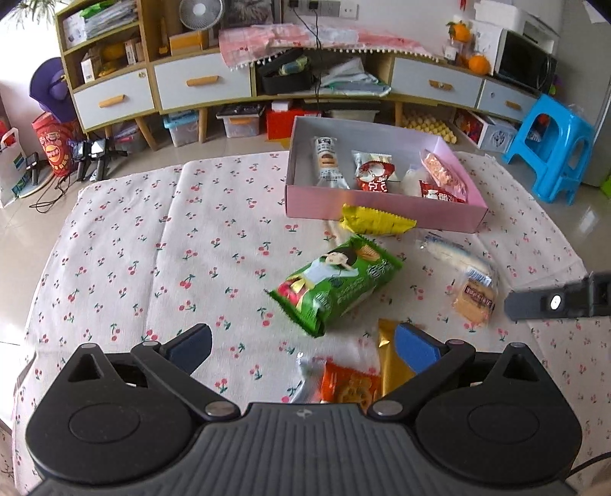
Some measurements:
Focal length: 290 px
Could you estimate how far the green snack bag seen at [336, 284] is from the camera, in mm?
Answer: 214 mm.
Please determine whether the cherry-print cloth seen at [160, 214] is closer to the camera than the yellow packet seen at [376, 221].
Answer: No.
Please give distance of the green snack bag seen at [336, 284] from the cherry-print cloth seen at [160, 214]. Use mm.
Answer: 247 mm.
Is pixel [146, 169] further back in the scene than pixel [485, 279]?
Answer: Yes.
Which is the more faraway one, pixel [270, 106] or pixel [499, 167]?
Answer: Pixel [270, 106].
Judging by depth only, is pixel [80, 196] nearer to the viewer than pixel [468, 322]?
Answer: No.
